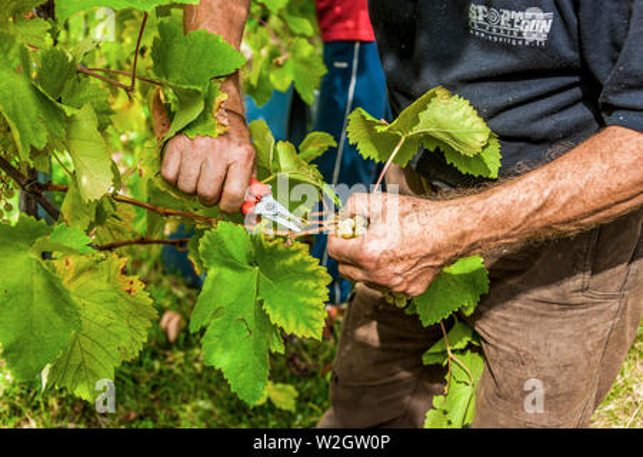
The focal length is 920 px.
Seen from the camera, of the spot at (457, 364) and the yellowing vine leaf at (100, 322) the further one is the spot at (457, 364).
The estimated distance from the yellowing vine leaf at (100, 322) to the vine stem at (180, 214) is 151 mm.
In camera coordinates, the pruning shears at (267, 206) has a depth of 907 mm.
